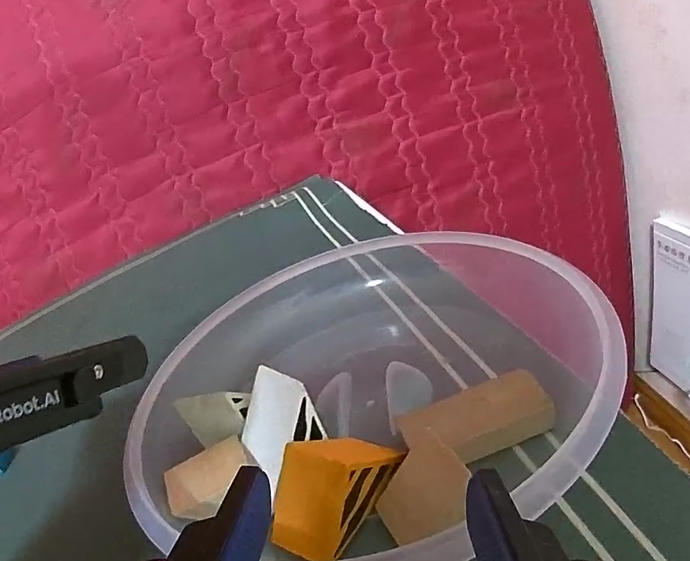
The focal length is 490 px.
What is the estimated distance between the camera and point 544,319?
0.228 metres

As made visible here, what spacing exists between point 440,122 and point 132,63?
41.9 cm

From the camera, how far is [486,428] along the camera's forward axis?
175 mm

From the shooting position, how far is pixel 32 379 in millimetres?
120

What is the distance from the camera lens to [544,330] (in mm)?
226

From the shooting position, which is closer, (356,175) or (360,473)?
(360,473)

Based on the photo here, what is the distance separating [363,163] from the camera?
65.2cm

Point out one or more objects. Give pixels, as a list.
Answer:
- clear plastic bowl (595, 322)

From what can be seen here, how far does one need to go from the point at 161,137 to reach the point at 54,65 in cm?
18.7

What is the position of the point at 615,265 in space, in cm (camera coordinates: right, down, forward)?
(50.2, -4.1, 81.6)

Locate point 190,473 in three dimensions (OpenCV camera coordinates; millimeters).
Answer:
(-67, 80, 189)

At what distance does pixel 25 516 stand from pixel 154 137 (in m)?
0.484

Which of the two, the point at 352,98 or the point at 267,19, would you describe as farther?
the point at 352,98

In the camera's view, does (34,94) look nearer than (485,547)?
No

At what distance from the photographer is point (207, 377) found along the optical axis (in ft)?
0.853

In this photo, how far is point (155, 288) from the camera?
18.70 inches

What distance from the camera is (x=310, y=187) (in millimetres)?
567

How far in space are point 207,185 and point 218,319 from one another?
383mm
